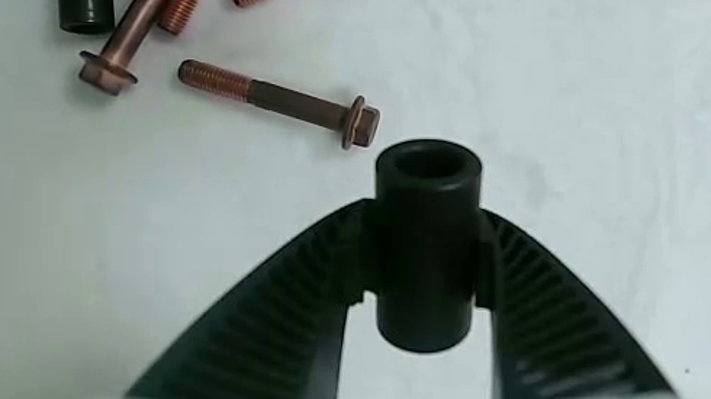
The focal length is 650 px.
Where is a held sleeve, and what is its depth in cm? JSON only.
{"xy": [428, 198], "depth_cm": 12.3}
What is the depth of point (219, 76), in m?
0.24
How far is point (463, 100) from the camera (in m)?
0.25
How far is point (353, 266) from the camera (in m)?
0.12
